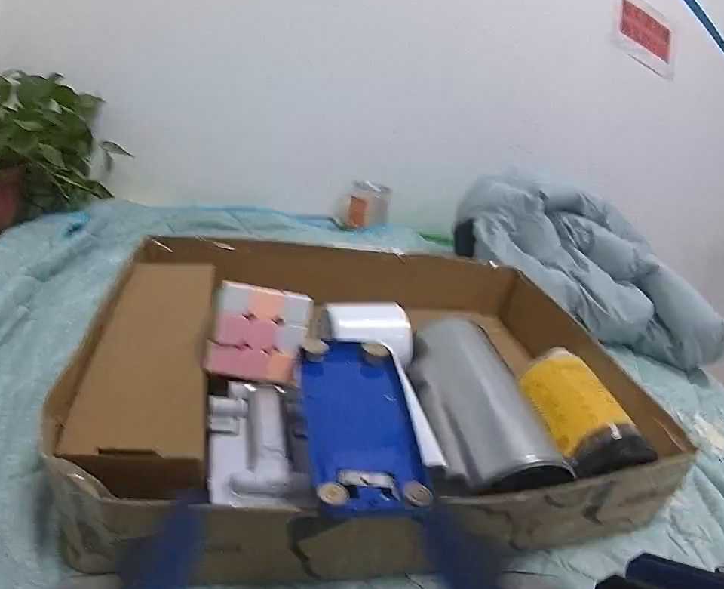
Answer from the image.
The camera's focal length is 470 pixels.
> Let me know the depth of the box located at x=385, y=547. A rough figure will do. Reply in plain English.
The box located at x=385, y=547 sits about 9 inches away.
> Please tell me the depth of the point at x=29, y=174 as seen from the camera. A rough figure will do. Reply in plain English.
Roughly 29 inches.
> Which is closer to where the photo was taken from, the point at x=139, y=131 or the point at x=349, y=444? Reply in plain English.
That would be the point at x=349, y=444.
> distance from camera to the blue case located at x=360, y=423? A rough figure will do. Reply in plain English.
About 10 inches from the camera.
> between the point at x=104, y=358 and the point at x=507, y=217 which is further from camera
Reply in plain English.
That would be the point at x=507, y=217.
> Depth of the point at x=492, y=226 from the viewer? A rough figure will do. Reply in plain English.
It's roughly 28 inches from the lens.
